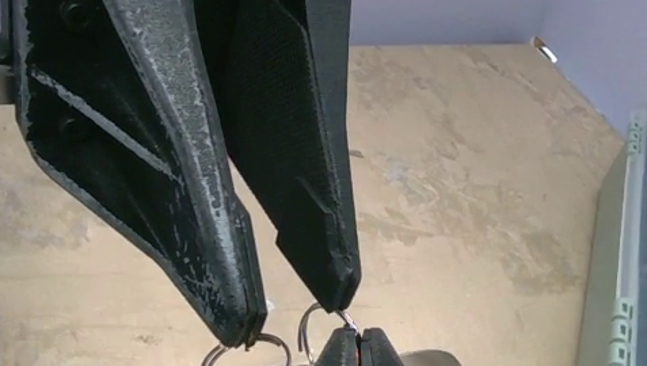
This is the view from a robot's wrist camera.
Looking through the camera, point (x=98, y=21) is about 14.1 centimetres away.
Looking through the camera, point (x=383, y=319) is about 46.8 centimetres away.
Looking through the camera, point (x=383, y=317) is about 46.8 centimetres away.
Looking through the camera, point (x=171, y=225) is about 13.0 centimetres away.
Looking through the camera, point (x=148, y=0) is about 11.7 centimetres away.
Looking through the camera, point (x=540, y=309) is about 50.7 centimetres away.
